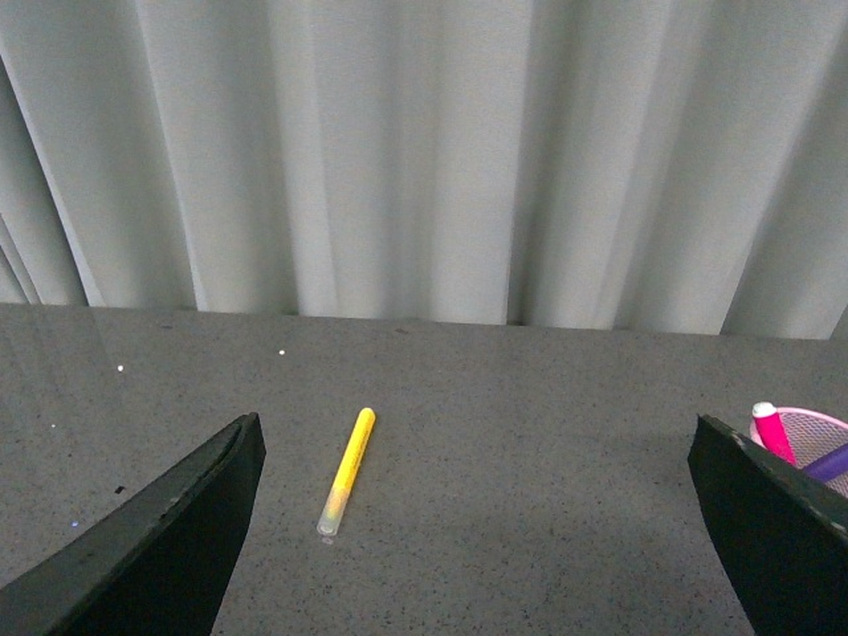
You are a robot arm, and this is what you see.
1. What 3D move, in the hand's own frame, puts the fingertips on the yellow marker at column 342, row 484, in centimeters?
Using the gripper's own axes, the move from the fingertips to the yellow marker at column 342, row 484 is 7.4 cm to the left, 25.5 cm down and 22.9 cm forward.
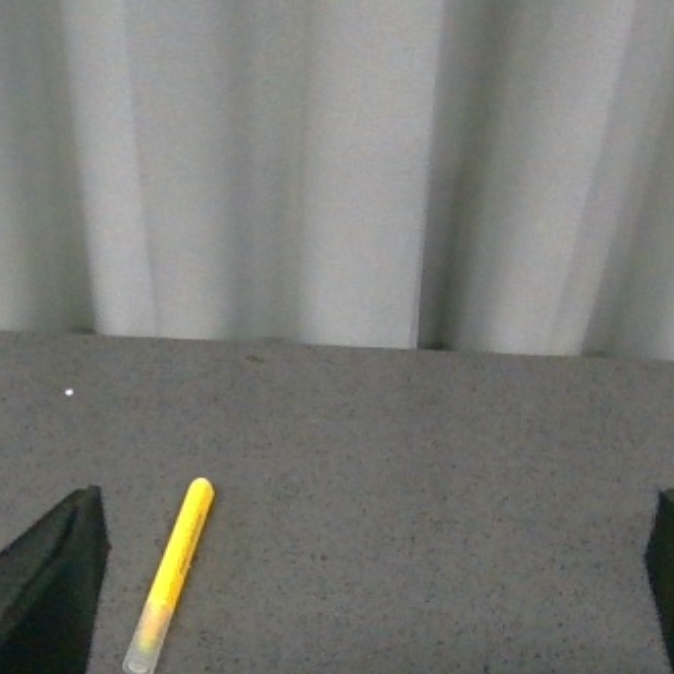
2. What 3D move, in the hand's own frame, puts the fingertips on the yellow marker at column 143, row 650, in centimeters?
Using the gripper's own axes, the move from the fingertips to the yellow marker at column 143, row 650 is 8.3 cm to the left, 25.7 cm down and 19.4 cm forward.
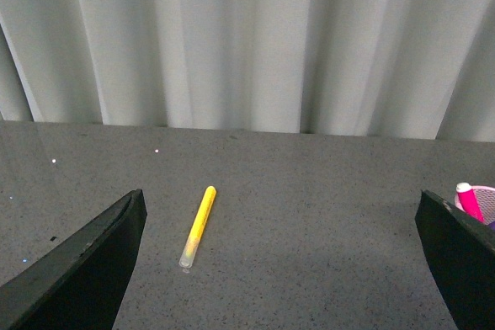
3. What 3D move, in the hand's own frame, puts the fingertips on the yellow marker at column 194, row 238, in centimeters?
Using the gripper's own axes, the move from the fingertips to the yellow marker at column 194, row 238 is 7.5 cm to the left, 25.6 cm down and 22.2 cm forward.
